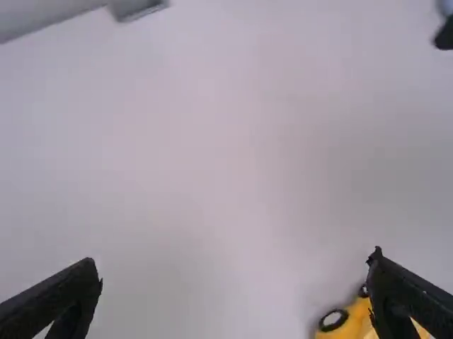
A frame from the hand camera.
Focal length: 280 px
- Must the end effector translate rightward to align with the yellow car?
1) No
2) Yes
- 2)
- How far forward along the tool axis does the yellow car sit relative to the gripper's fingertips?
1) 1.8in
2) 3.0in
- 2)
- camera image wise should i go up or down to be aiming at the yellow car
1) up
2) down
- 2)
